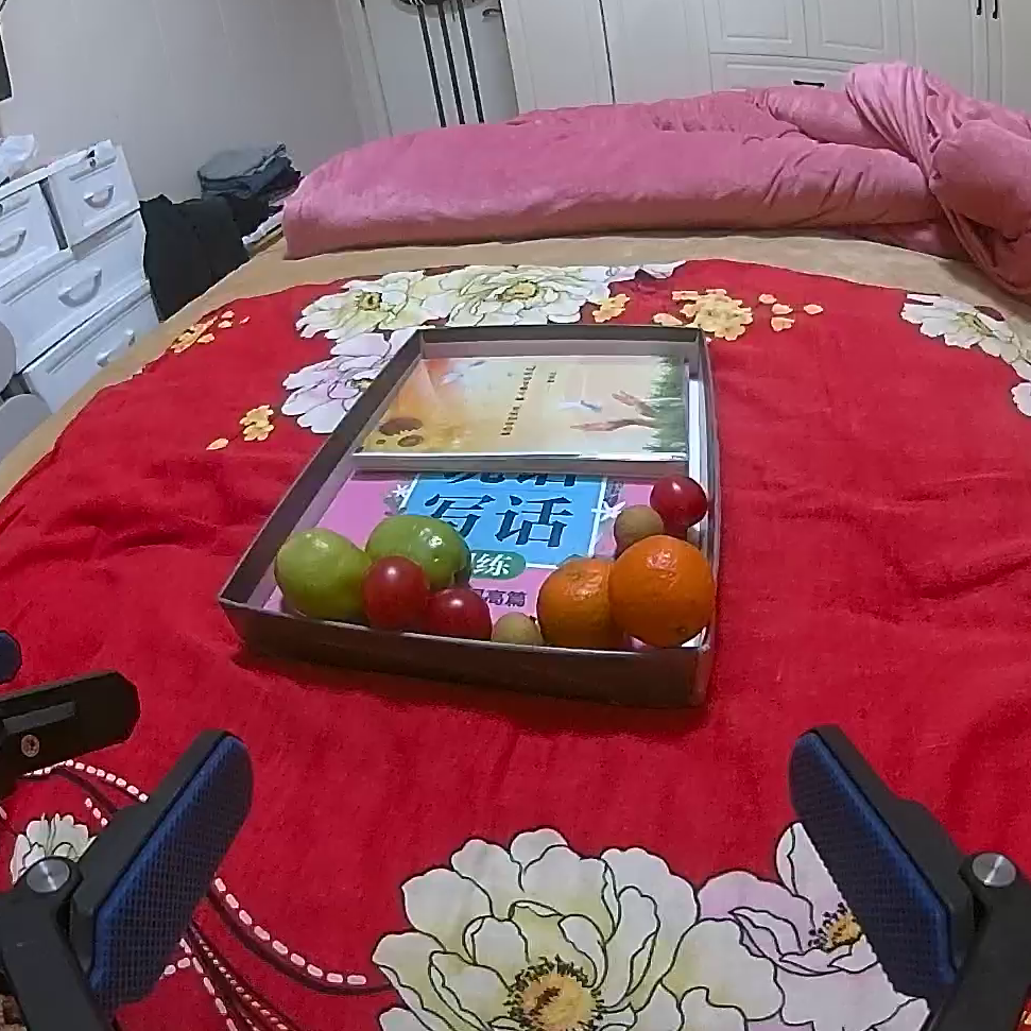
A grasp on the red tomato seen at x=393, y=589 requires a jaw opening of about 0.028 m.
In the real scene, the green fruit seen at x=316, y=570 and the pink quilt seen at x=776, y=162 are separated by 0.768 m, point to point.
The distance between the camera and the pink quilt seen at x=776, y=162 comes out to 0.685 m.
